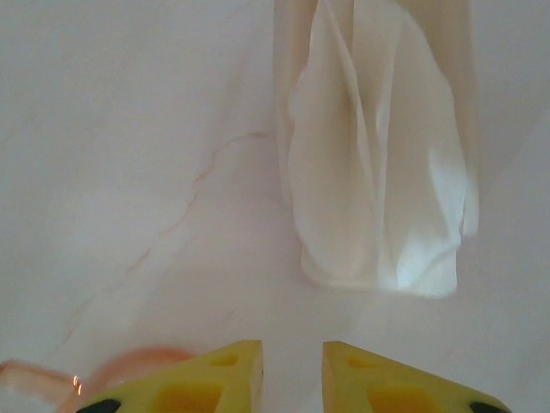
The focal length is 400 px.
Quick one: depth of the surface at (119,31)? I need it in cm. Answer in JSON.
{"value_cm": 25.7}
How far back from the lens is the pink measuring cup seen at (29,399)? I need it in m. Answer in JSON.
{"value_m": 0.167}
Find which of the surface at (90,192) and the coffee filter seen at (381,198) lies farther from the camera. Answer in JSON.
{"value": "surface at (90,192)"}
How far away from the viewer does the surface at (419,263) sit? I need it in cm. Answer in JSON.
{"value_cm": 16.5}
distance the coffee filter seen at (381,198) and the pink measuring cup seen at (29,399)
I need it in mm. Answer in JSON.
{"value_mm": 168}
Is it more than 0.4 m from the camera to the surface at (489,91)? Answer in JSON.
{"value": false}
